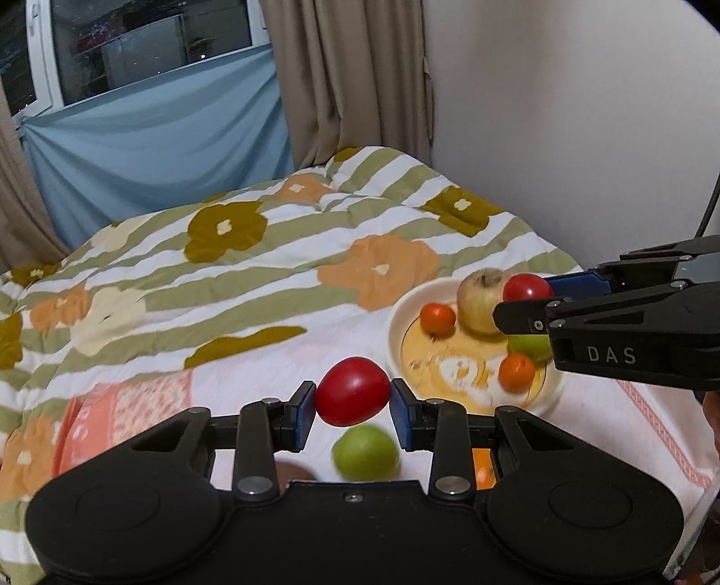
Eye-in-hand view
The distance between the lens and the green fruit at (x=529, y=345) is 30 centimeters.
Between the round green apple at (x=366, y=453) and point (x=222, y=64), the lens is nearest to the round green apple at (x=366, y=453).
Taking depth into account, the round green apple at (x=366, y=453) and the green fruit at (x=529, y=345) are 19 centimeters apart.
Looking at point (x=462, y=169) and the dull yellowish apple at (x=479, y=299), the camera sits closer to the dull yellowish apple at (x=479, y=299).
The z-distance from the camera to point (x=314, y=237) is 82 centimeters.
The camera sees point (x=398, y=394) at a depth of 13 centimeters.
Seen from the camera, the shallow cream bowl at (x=401, y=324) lies at a depth of 36 centimeters.
